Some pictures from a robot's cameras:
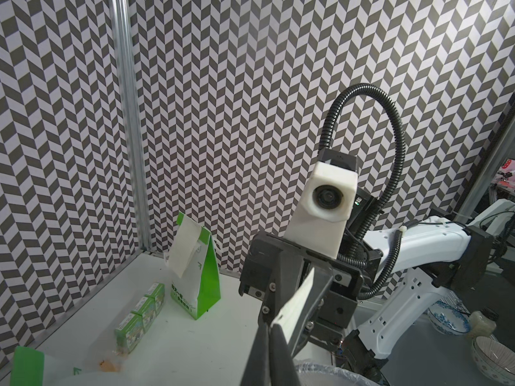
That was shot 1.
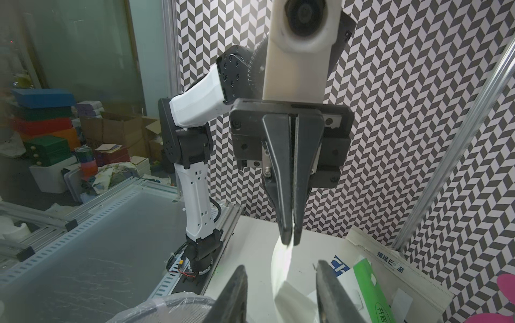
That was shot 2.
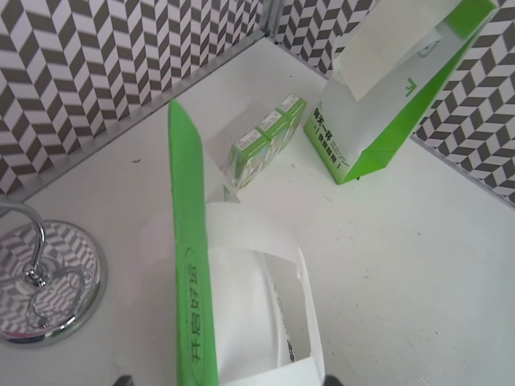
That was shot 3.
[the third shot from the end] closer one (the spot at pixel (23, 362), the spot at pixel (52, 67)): spot at pixel (23, 362)
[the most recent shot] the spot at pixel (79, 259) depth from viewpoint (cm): 36.5
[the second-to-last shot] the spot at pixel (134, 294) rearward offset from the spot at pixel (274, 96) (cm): 34.6
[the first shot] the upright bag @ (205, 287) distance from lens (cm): 56.8
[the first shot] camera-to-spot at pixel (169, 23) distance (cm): 56.9
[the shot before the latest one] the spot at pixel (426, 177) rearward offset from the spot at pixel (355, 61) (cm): 10.0
